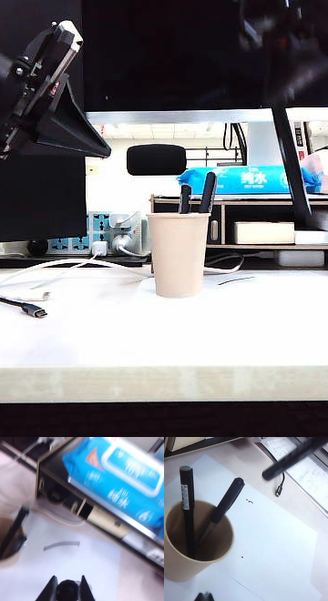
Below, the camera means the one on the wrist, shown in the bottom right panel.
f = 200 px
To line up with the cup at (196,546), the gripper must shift left.
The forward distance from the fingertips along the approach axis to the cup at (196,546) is 13.5 cm.
